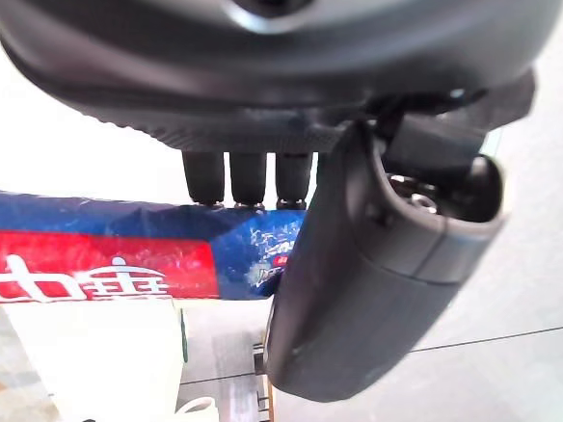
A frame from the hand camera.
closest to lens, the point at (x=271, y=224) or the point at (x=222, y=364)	The point at (x=271, y=224).
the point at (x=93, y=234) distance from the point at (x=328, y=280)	8.9 cm.
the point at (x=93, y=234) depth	10.3 cm.
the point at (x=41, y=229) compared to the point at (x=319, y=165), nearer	The point at (x=319, y=165).
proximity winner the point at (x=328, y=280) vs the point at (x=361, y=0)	The point at (x=361, y=0).
